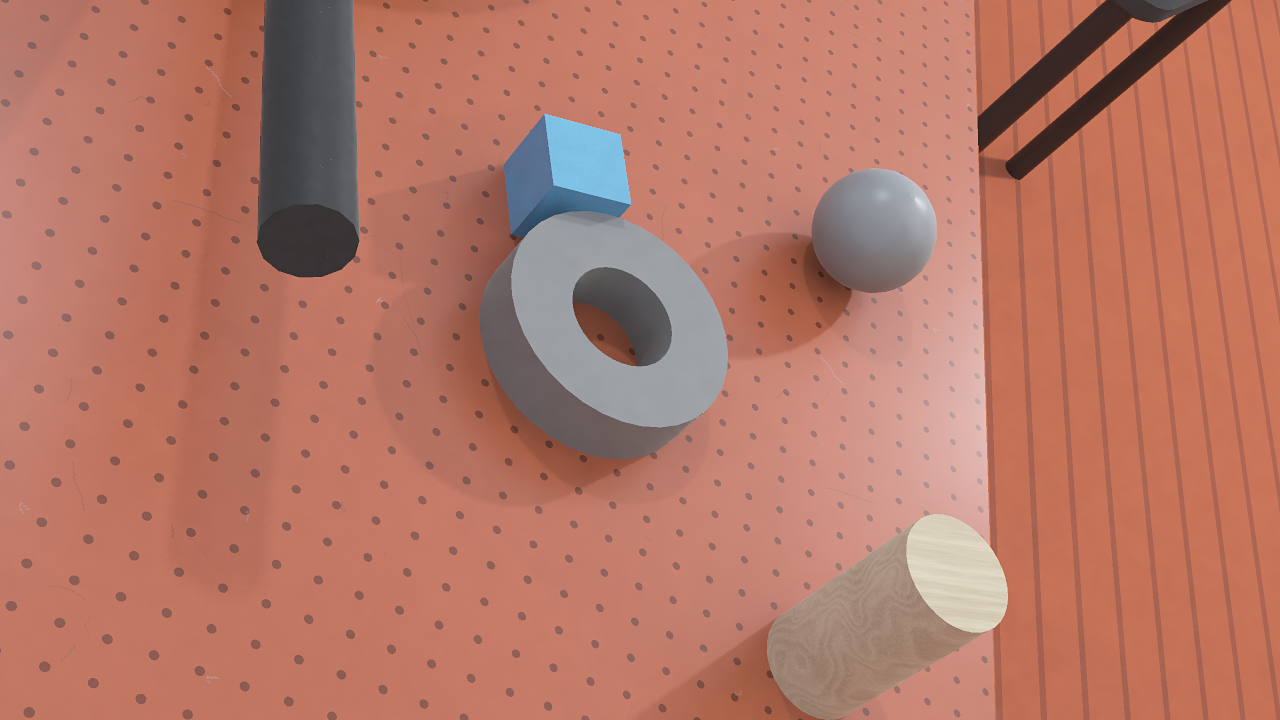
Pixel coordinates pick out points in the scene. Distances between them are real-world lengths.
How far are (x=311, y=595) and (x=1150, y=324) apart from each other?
6.104ft

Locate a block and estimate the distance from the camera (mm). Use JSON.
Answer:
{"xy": [565, 173], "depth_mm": 500}

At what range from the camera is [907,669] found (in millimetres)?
457

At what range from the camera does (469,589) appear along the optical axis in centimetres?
44.3

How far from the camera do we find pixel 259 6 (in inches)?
19.91

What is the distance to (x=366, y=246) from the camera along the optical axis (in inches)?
18.96

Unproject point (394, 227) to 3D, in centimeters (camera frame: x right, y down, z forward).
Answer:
(-6.8, -3.7, 49.0)

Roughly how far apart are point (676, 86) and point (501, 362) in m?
0.149

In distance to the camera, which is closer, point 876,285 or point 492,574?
point 492,574

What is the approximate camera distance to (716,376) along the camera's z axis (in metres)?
0.500

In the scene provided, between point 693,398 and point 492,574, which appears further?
point 693,398

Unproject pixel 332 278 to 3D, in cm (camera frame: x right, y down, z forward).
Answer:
(-8.1, -2.2, 47.0)

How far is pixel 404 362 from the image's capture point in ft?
1.537

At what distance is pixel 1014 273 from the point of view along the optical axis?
2.048m

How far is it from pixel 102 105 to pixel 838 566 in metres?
0.239

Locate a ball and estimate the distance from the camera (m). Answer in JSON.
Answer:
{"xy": [874, 230], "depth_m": 0.550}

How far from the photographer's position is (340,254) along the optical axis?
39.1cm

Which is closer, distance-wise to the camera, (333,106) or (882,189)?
(333,106)
